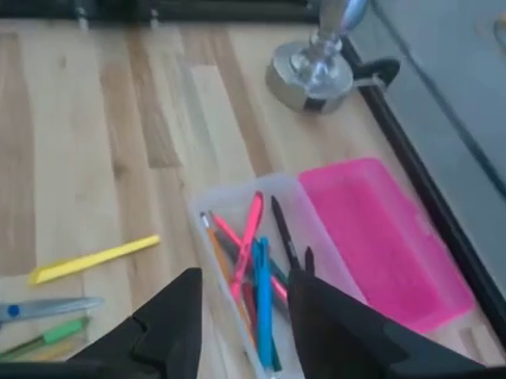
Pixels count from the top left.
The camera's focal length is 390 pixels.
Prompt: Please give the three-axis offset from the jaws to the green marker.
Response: left 14.9 centimeters, down 17.0 centimeters, forward 20.3 centimeters

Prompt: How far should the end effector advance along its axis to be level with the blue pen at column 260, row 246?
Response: 28.6 centimeters

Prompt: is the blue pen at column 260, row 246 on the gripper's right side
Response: yep

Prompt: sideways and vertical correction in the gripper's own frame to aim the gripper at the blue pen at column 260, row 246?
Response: right 4.3 centimeters, down 12.0 centimeters

